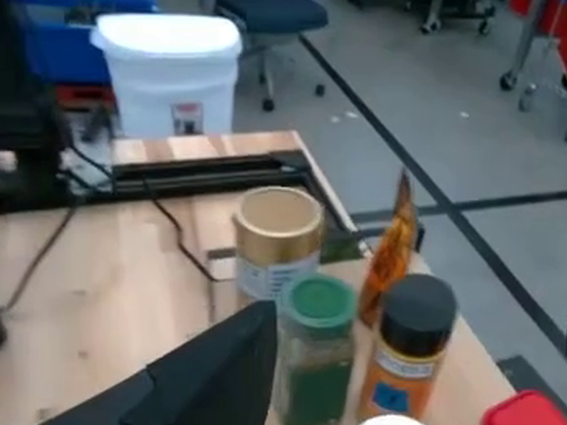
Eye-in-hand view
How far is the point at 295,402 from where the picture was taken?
12.7 inches or so.

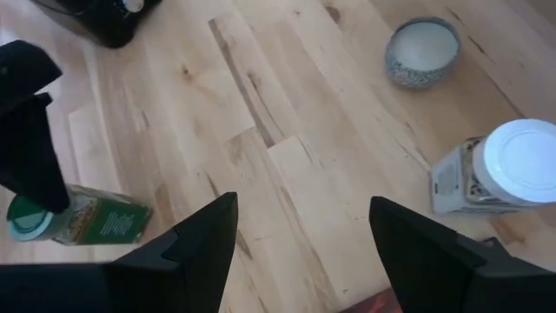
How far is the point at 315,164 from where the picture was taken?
10.8 inches or so.

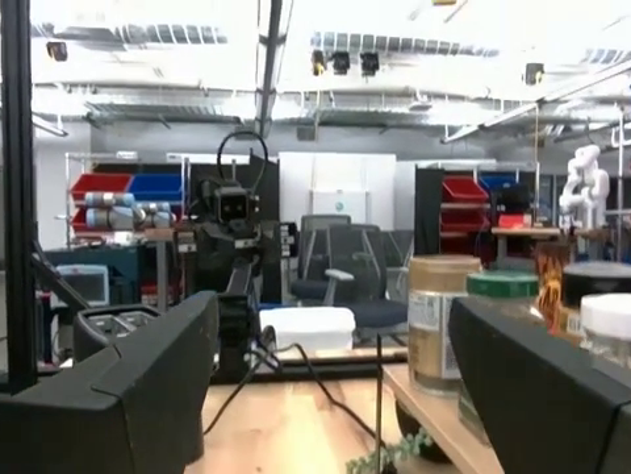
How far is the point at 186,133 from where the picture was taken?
209.7 inches or so.

